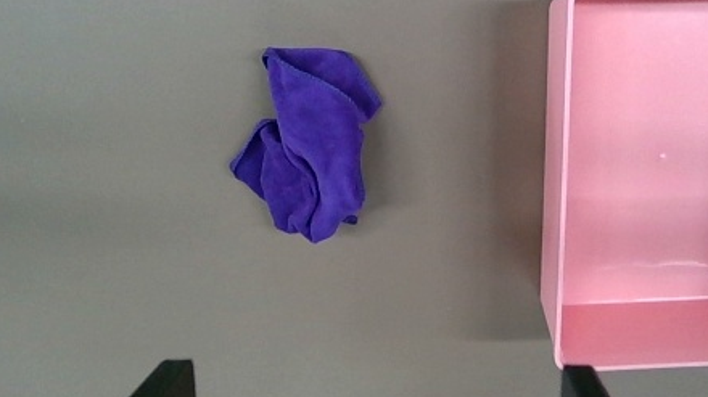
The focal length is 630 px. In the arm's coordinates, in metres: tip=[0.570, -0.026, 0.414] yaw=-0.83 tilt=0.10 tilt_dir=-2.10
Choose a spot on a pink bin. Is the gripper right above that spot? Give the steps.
Pink bin: at (555, 180)
Where the gripper would land: (395, 120)
Gap right in the image ~ 0.133 m
Gap up in the image ~ -0.043 m
Image right, in the arm's axes = (cos(yaw), sin(yaw)) = (cos(-0.83), sin(-0.83)) = (0.675, -0.738)
Image up, in the arm's axes = (-sin(yaw), cos(yaw)) = (0.738, 0.675)
Move = gap right * image right + gap up * image up = 0.133 * (0.675, -0.738) + (-0.043) * (0.738, 0.675) = (0.058, -0.127) m
Target = tip + move = (0.570, -0.026) + (0.058, -0.127) = (0.628, -0.153) m
Length of the move = sqrt(0.058**2 + (-0.127)**2) = 0.140 m
Lined up (within 0.02 m)? 0.140 >= 0.02, so no
